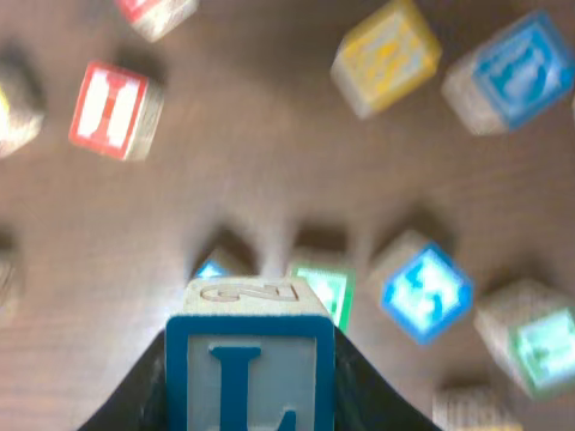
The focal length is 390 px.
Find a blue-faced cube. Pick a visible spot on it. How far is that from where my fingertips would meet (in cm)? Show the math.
Where the fingertips would meet: pixel (236, 356), depth: about 9.5 cm
Blue-faced cube: pixel (510, 78), depth: about 15.4 cm
Forward = object depth - fingertip depth = 15.4 - 9.5 = 5.9 cm
Right of the fingertips: about 10.9 cm
Down from the fingertips: about -8.9 cm
Total distance = sqrt(forward^2 + right^2 + down^2) = sqrt(5.9^2 + 10.9^2 + (-8.9)^2) = 15.3 cm
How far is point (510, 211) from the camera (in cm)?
19.1
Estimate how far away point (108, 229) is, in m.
0.216
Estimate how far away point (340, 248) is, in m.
0.203
